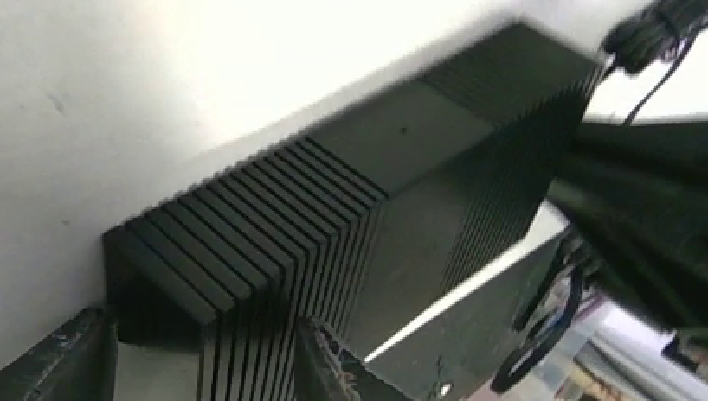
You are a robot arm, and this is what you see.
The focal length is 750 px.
Please report the distance between the lens and point [559, 102].
Answer:
About 204 mm.
Identify the one closer to the camera: point [546, 227] or point [7, 56].
Answer:
That would be point [7, 56].
Estimate how far from the lens point [350, 369] is.
Answer:
Approximately 111 mm.
